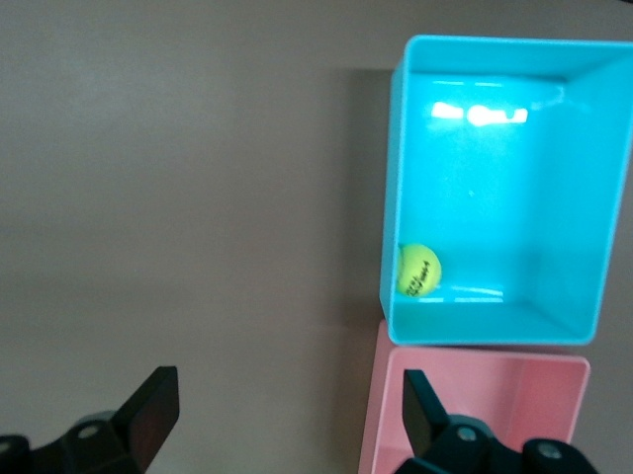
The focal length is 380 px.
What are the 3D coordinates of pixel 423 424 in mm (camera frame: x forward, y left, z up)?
(119, -33, -58)

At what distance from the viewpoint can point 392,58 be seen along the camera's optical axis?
1.493 ft

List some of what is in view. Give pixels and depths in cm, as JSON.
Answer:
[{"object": "ball", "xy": [417, 270], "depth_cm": 46.4}]

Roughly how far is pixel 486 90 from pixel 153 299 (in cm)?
51.5

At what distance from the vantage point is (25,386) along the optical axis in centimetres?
55.1

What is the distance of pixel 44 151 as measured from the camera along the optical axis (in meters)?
0.473

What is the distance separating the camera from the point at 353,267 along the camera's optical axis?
1.712 ft

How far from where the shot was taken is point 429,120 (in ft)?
1.545

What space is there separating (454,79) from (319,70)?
164 mm

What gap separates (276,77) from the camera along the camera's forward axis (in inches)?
18.01

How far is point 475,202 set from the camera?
505 mm

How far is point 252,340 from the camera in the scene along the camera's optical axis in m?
0.550

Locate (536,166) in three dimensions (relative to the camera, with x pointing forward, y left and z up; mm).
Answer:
(494, -283, 94)

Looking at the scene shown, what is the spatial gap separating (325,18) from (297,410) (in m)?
0.536

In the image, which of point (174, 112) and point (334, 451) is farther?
point (334, 451)

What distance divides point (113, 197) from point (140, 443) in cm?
44.2

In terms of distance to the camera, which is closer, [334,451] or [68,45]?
[68,45]

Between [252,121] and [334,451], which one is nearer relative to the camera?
[252,121]
